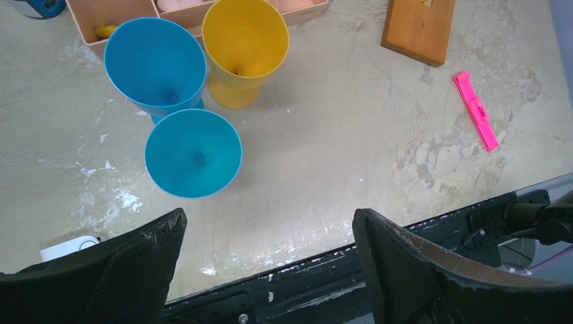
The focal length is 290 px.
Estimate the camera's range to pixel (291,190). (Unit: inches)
Approx. 17.8 in
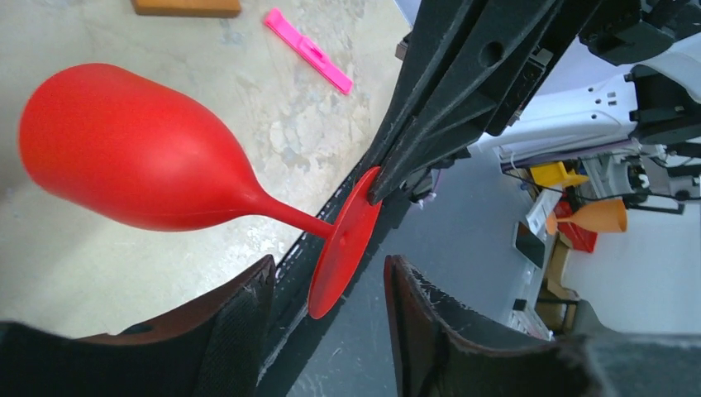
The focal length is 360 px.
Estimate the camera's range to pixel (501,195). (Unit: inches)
Approx. 32.4 in
